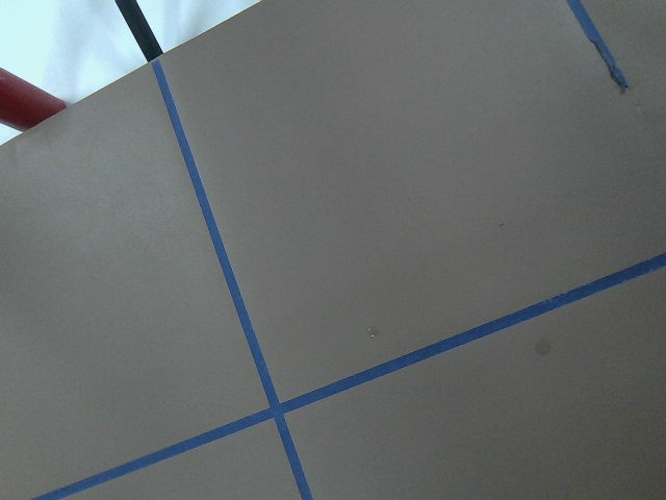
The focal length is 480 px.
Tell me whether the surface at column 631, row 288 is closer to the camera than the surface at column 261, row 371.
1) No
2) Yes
2)
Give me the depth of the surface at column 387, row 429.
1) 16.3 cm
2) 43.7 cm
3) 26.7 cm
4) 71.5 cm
2)
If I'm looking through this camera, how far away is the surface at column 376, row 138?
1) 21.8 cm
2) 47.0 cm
2)
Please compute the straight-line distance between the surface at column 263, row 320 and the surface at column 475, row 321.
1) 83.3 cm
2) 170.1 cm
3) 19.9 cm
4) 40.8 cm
3)
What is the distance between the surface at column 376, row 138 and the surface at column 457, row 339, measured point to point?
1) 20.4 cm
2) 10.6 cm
1)
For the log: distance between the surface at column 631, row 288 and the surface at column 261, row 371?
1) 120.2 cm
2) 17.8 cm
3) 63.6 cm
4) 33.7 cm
4)
